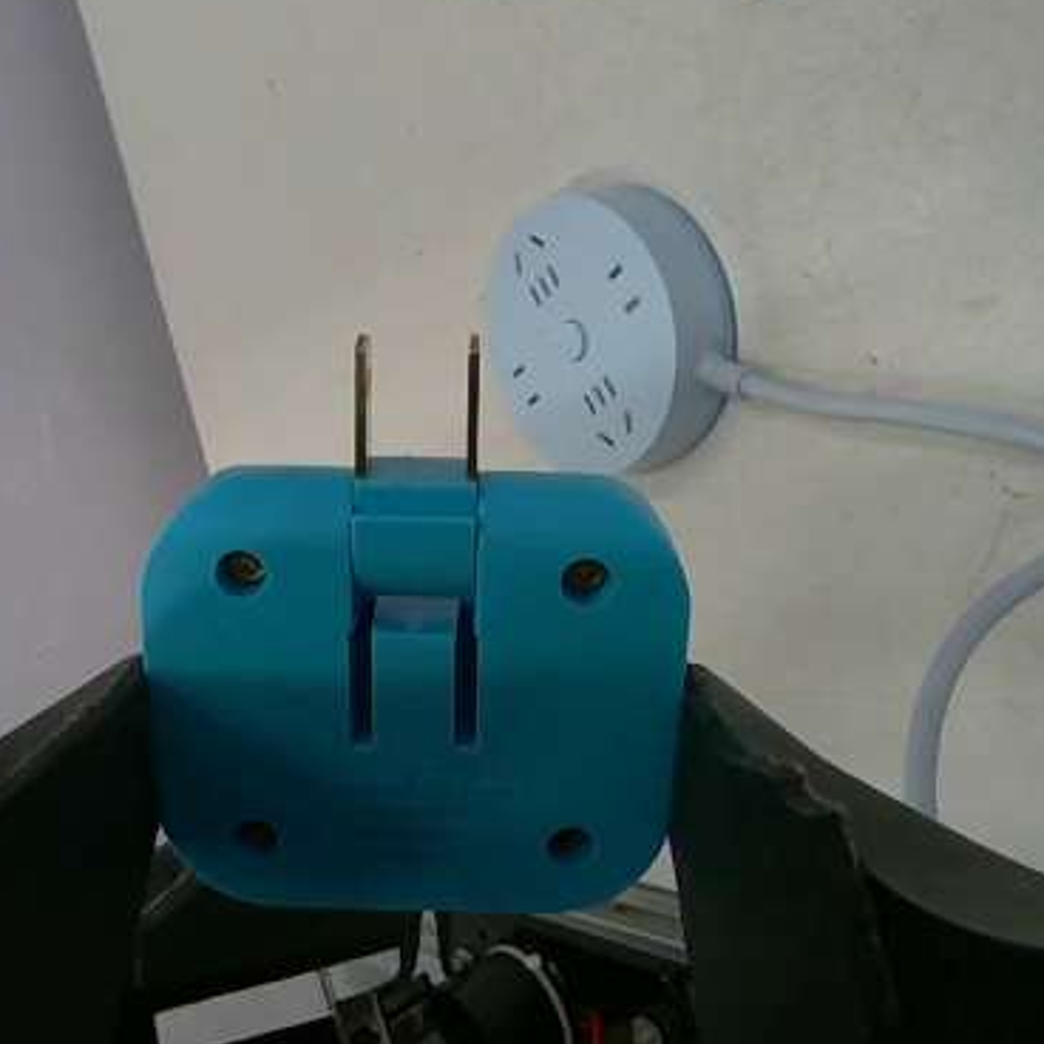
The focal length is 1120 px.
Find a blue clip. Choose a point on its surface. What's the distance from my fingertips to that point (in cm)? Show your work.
Where the fingertips would meet: at (421, 691), depth ~ 14.9 cm
Blue clip: at (415, 662), depth ~ 13.1 cm
Ahead = object depth - fingertip depth = 13.1 - 14.9 = -1.8 cm
Right of the fingertips ~ 0.0 cm
Down from the fingertips ~ -0.5 cm
Straight-line distance = sqrt(ahead**2 + right**2 + down**2) = sqrt((-1.8)**2 + 0.0**2 + (-0.5)**2) = 1.9 cm
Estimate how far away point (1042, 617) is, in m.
0.31
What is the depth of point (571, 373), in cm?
40.0
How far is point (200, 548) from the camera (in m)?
0.13
